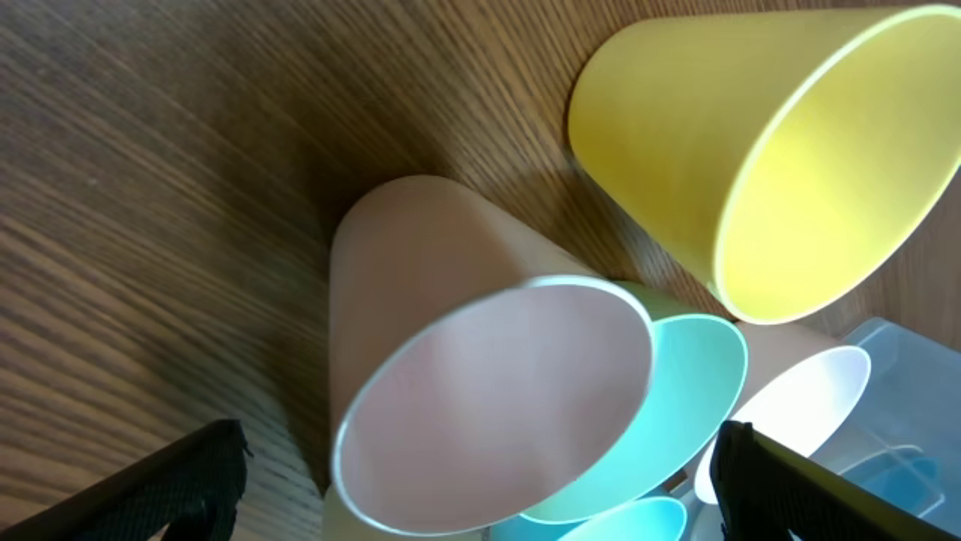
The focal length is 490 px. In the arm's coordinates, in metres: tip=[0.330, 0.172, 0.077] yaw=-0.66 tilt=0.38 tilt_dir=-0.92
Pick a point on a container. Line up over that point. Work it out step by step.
Container: pixel (698, 340)
Spot straight below the gripper: (383, 238)
Error right in the picture ~ 0.132 m
Error up in the picture ~ -0.062 m
Picture right, in the arm's axes = (cos(yaw), sin(yaw)) = (cos(-0.66), sin(-0.66)) = (0.790, -0.613)
Picture up, in the arm's axes = (-sin(yaw), cos(yaw)) = (0.613, 0.790)
Move = error right * picture right + error up * picture up = 0.132 * (0.790, -0.613) + (-0.062) * (0.613, 0.790) = (0.066, -0.130) m
Goal = tip + move = (0.330, 0.172) + (0.066, -0.130) = (0.396, 0.042) m
Length of the move = sqrt(0.066**2 + (-0.130)**2) = 0.146 m
Lined up to begin with (within 0.02 m)? 0.146 >= 0.02, so no
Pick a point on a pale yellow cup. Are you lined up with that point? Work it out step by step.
Pale yellow cup: pixel (766, 122)
Spot straight below the gripper: (383, 238)
Error right in the picture ~ 0.062 m
Error up in the picture ~ 0.056 m
Picture right, in the arm's axes = (cos(yaw), sin(yaw)) = (cos(-0.66), sin(-0.66)) = (0.790, -0.613)
Picture up, in the arm's axes = (-sin(yaw), cos(yaw)) = (0.613, 0.790)
Move = error right * picture right + error up * picture up = 0.062 * (0.790, -0.613) + 0.056 * (0.613, 0.790) = (0.083, 0.006) m
Goal = tip + move = (0.330, 0.172) + (0.083, 0.006) = (0.413, 0.178) m
Length of the move = sqrt(0.083**2 + 0.006**2) = 0.083 m
Lined up (within 0.02 m)? 0.083 >= 0.02, so no
